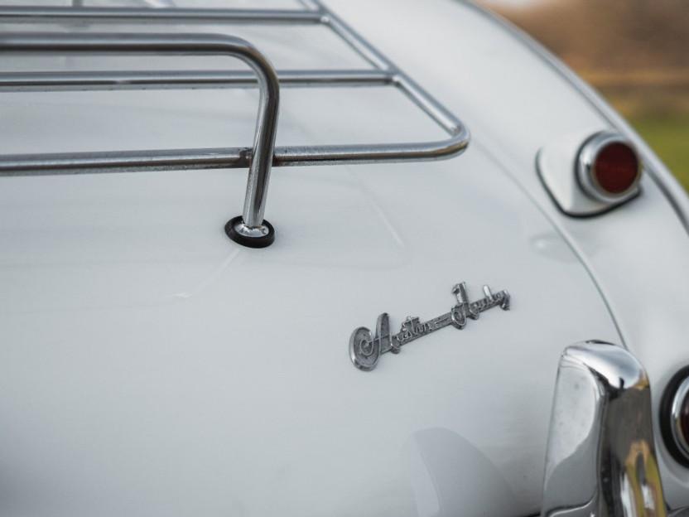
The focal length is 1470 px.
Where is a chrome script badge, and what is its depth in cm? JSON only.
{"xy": [418, 328], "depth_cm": 108.3}
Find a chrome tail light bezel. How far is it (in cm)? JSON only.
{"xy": [676, 415], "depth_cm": 113.4}
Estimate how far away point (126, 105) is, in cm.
116.5
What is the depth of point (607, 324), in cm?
115.8
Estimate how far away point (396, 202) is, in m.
1.165
